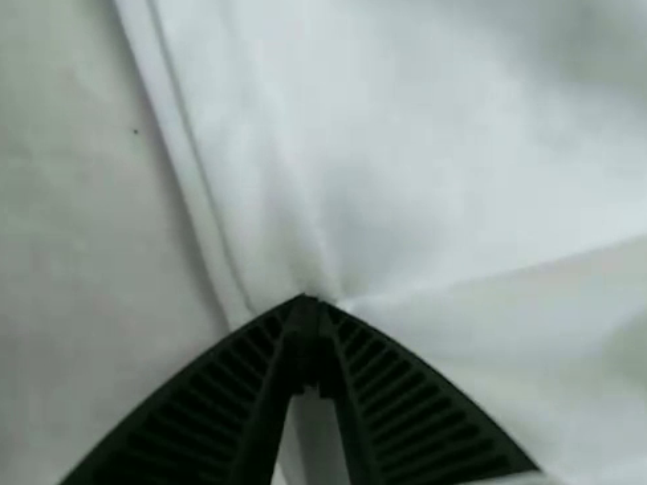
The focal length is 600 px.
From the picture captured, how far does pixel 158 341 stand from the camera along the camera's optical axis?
0.431ft

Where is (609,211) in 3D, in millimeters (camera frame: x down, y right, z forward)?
(-7, 60, 124)

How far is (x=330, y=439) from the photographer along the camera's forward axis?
5.12 inches

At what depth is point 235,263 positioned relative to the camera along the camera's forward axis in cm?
12.6

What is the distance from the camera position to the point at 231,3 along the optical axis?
0.117 m

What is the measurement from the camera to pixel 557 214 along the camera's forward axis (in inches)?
4.88

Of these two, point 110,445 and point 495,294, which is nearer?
point 110,445

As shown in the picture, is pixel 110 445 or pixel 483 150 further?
pixel 483 150

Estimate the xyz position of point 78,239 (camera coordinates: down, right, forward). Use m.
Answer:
(-0.001, -0.051, 0.129)

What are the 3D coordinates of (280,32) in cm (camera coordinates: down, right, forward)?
(-4.2, -0.9, 11.8)

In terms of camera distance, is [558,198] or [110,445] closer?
[110,445]

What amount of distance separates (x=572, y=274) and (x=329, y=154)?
0.189ft

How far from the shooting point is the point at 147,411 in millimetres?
95

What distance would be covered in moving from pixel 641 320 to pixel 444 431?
61 mm

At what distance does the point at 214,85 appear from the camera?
0.121 m

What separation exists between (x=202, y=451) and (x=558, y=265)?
0.268 feet

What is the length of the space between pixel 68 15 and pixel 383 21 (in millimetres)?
62

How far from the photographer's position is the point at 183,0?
118 mm

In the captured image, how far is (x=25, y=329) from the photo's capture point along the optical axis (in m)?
0.133

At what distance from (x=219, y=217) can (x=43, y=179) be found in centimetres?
3.7

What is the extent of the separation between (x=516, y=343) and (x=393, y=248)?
34 mm
